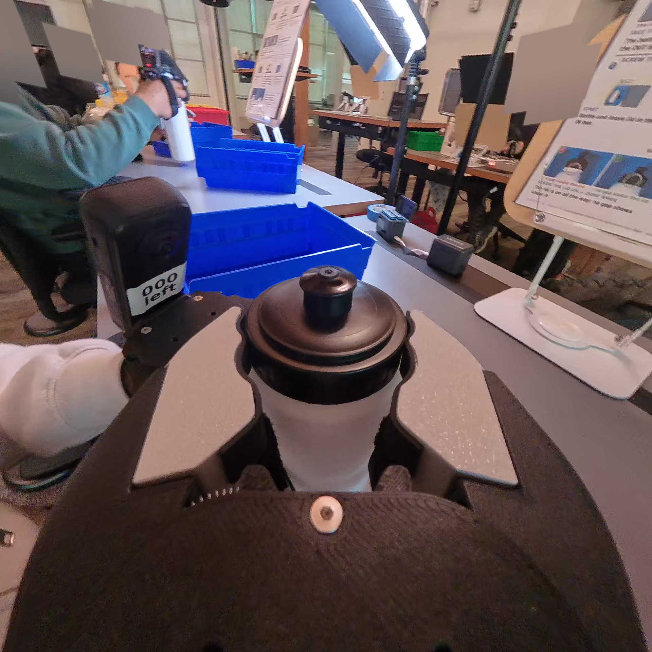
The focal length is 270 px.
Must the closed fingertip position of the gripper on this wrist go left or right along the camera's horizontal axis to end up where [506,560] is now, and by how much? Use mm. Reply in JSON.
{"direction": "right", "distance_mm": 31}

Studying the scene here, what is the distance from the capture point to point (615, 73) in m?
0.325

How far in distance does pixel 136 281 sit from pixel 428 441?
0.161m

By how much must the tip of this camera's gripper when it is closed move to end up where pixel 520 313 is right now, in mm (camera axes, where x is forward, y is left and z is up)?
(333, -342, 13)

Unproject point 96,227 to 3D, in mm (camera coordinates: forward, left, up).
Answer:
(120, 101, 43)

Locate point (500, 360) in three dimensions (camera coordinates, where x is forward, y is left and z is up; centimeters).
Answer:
(39.2, -25.0, -4.9)

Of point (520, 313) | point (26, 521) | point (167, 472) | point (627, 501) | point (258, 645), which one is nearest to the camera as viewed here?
point (258, 645)

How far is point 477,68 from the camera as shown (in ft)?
4.702

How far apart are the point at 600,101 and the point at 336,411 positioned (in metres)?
0.510

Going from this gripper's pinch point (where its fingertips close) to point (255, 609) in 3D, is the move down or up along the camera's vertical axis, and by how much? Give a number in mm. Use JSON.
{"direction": "down", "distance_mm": 49}

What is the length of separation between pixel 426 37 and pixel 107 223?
896mm

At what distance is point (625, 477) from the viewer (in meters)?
0.276

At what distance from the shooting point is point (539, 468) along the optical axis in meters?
0.062

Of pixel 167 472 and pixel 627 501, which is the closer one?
pixel 167 472

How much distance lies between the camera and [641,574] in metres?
0.217

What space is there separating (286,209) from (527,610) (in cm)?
57.9

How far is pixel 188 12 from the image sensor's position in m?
4.761

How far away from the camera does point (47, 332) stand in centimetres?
128.4

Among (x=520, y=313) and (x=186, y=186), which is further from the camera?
(x=186, y=186)

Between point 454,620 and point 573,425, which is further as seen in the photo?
point 573,425

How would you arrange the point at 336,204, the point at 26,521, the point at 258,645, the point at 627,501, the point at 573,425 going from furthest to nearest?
the point at 336,204, the point at 573,425, the point at 627,501, the point at 26,521, the point at 258,645

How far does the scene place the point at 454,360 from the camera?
9.3cm

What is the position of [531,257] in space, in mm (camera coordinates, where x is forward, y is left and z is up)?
(1814, -1365, 456)

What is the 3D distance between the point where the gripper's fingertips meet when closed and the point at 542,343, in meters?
0.433

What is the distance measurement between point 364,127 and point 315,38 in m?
4.397

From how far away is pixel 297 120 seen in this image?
4.543 metres
